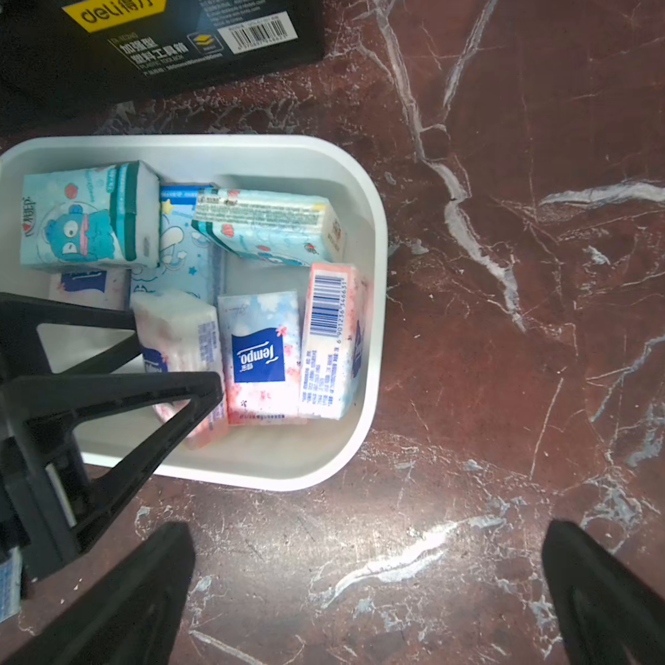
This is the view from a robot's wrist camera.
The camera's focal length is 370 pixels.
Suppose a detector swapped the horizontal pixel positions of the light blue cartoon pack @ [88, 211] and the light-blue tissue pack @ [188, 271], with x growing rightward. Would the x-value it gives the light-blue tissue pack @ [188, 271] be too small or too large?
Too small
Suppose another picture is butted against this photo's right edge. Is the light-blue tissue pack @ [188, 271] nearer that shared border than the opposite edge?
No
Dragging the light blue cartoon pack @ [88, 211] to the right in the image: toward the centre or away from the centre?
Toward the centre
